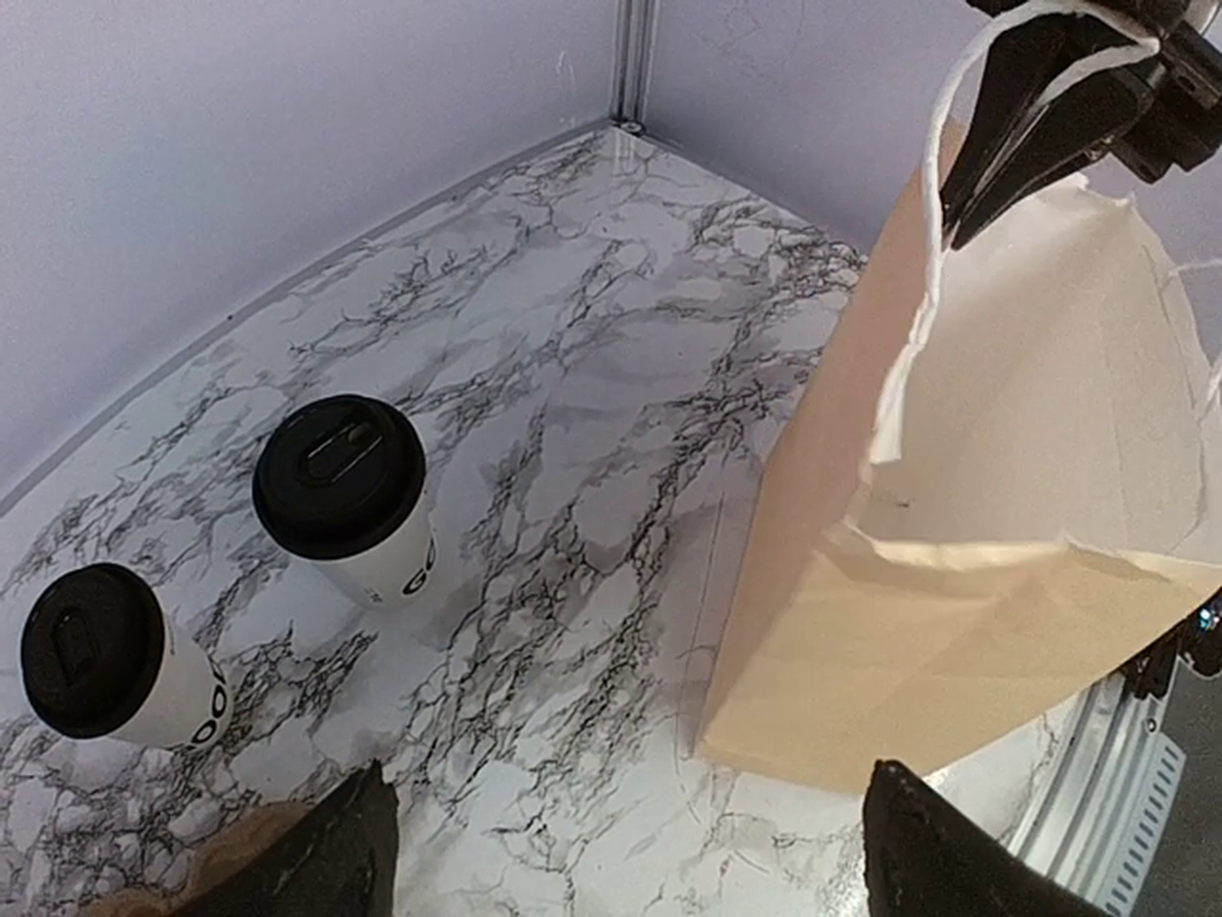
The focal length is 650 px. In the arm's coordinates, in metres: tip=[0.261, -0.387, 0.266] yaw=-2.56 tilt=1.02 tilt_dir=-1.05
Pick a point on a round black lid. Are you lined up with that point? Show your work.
Round black lid: pixel (340, 467)
Spot straight below the gripper: (589, 839)
Error right in the image ≈ -0.121 m
Error up in the image ≈ 0.151 m
Image right, in the arm's axes = (cos(yaw), sin(yaw)) = (cos(-2.56), sin(-2.56)) = (-0.836, -0.549)
Image up, in the arm's axes = (-sin(yaw), cos(yaw)) = (0.549, -0.836)
Move = error right · image right + error up · image up = -0.121 · (-0.836, -0.549) + 0.151 · (0.549, -0.836) = (0.184, -0.060) m
New position = tip + move = (0.261, -0.387) + (0.184, -0.060) = (0.445, -0.447) m
Distance to move = √(0.184² + (-0.060)²) = 0.194 m
Lined up (within 0.02 m)? 0.194 ≥ 0.02, so no
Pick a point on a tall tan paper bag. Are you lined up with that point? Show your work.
Tall tan paper bag: pixel (936, 593)
Spot straight below the gripper: (589, 839)
Error right in the image ≈ 0.079 m
Error up in the image ≈ 0.047 m
Image right, in the arm's axes = (cos(yaw), sin(yaw)) = (cos(-2.56), sin(-2.56)) = (-0.836, -0.549)
Image up, in the arm's axes = (-sin(yaw), cos(yaw)) = (0.549, -0.836)
Move = error right · image right + error up · image up = 0.079 · (-0.836, -0.549) + 0.047 · (0.549, -0.836) = (-0.040, -0.083) m
New position = tip + move = (0.261, -0.387) + (-0.040, -0.083) = (0.221, -0.470) m
Distance to move = √((-0.040)² + (-0.083)²) = 0.092 m
Lined up (within 0.02 m)? 0.092 ≥ 0.02, so no
